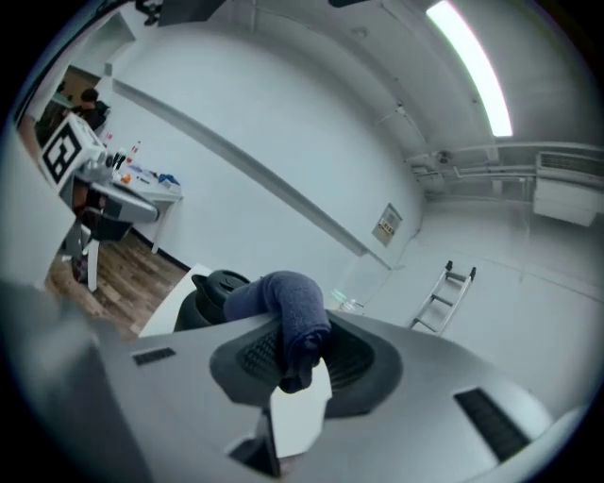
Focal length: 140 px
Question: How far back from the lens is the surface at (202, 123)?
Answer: 104.0 centimetres

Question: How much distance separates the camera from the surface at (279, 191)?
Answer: 154.6 centimetres

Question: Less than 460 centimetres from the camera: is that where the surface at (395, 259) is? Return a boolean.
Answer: true

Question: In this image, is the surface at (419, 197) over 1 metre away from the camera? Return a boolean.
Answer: true

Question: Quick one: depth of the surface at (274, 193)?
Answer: 153.1 centimetres

